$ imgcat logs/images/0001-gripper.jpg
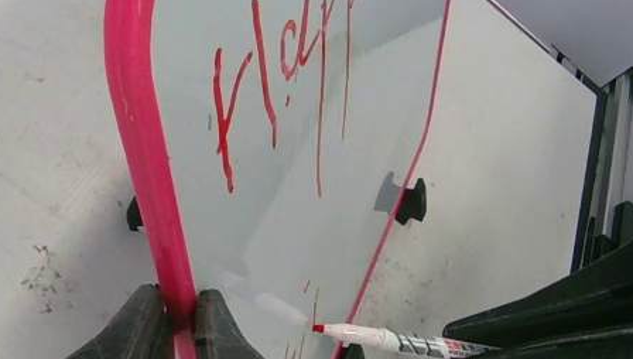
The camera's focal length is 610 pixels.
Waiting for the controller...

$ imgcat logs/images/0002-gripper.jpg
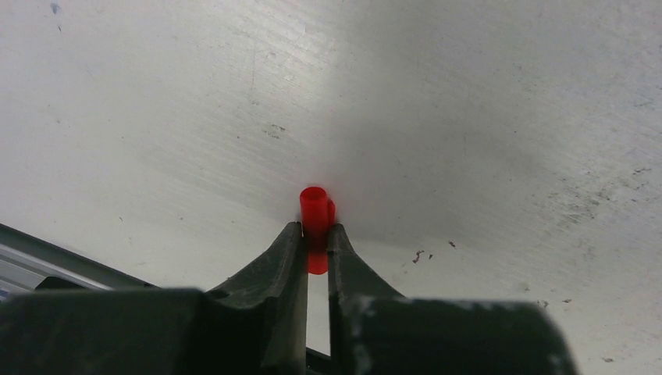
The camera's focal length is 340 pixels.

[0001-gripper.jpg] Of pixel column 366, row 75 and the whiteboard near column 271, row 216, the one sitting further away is pixel column 366, row 75.
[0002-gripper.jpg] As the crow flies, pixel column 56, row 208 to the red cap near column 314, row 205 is 0.151 metres.
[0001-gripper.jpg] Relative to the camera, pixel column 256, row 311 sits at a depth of 0.184 metres.
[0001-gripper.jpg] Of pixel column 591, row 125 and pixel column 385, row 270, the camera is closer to pixel column 385, row 270.
